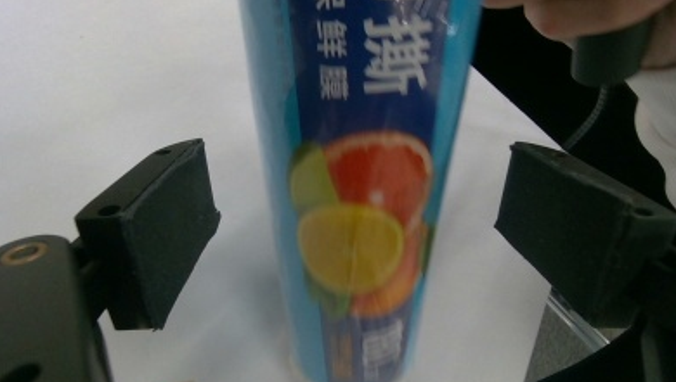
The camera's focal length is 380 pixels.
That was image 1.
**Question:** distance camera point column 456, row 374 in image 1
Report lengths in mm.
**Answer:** 234

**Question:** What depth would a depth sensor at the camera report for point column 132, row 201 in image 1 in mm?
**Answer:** 68

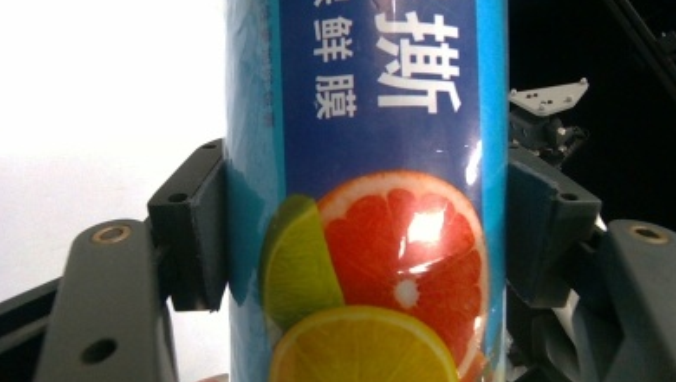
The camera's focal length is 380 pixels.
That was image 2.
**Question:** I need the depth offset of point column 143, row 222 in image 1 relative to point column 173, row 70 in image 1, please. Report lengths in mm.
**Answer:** -193

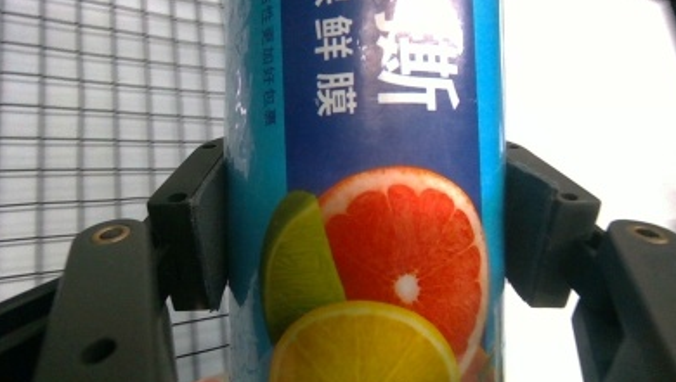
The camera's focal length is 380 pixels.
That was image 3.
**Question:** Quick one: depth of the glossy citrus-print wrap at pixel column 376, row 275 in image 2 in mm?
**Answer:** 67

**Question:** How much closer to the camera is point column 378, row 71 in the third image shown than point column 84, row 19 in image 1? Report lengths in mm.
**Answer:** 180

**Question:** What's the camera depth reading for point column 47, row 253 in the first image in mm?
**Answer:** 63

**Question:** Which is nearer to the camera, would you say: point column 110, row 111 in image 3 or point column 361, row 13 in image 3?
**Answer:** point column 361, row 13 in image 3

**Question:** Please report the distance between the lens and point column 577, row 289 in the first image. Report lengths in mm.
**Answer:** 79

